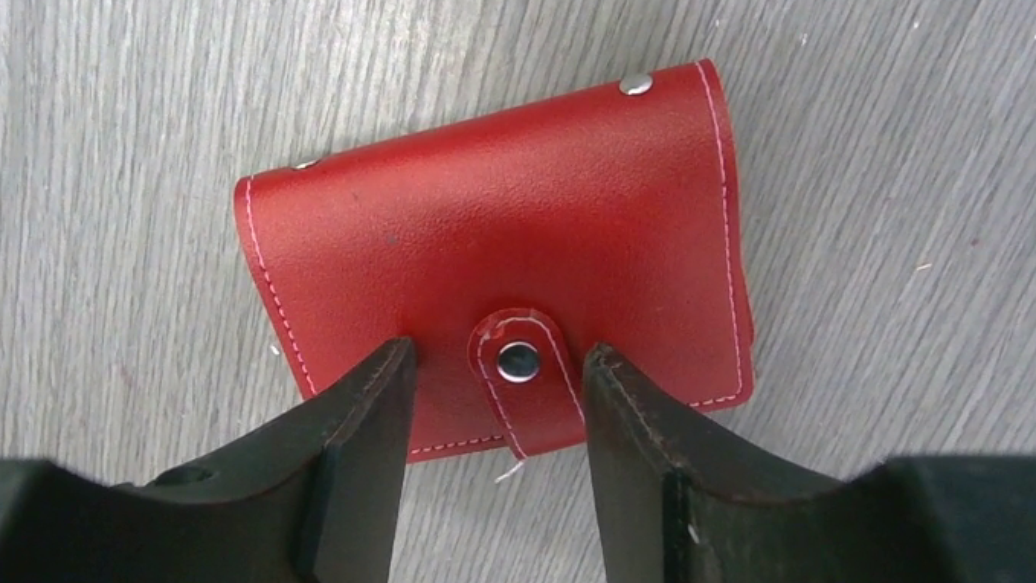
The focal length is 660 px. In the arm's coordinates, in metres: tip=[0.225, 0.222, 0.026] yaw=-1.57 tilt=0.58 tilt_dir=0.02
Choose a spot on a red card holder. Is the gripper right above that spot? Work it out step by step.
Red card holder: at (518, 235)
Going straight down, the gripper lands at: (494, 355)
Offset right in the picture ~ 0.005 m
Offset up in the picture ~ 0.029 m
Picture right, in the arm's axes = (cos(yaw), sin(yaw)) = (cos(-1.57), sin(-1.57)) = (0.001, -1.000)
Picture up, in the arm's axes = (-sin(yaw), cos(yaw)) = (1.000, 0.001)
Move = offset right * picture right + offset up * picture up = 0.005 * (0.001, -1.000) + 0.029 * (1.000, 0.001) = (0.029, -0.005) m
Target = tip + move = (0.225, 0.222) + (0.029, -0.005) = (0.254, 0.217) m
Distance to move = sqrt(0.029**2 + (-0.005)**2) = 0.029 m
Lined up (within 0.02 m)? 0.029 >= 0.02, so no
